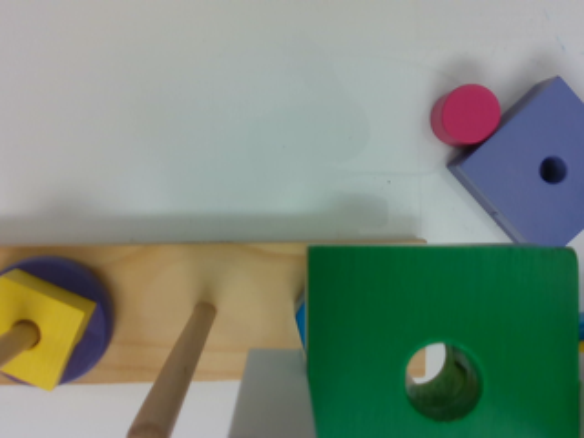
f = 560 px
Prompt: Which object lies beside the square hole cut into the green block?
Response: The hole in the green block is round rather than square.

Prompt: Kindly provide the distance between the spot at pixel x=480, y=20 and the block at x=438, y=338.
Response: roughly 29.2 centimeters

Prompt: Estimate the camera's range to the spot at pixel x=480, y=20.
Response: roughly 34.7 centimeters

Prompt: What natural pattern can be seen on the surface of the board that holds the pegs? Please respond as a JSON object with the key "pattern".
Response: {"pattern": "wood grain"}

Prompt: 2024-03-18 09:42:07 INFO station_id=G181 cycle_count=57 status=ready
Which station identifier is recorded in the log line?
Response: The recorded station identifier is G181.

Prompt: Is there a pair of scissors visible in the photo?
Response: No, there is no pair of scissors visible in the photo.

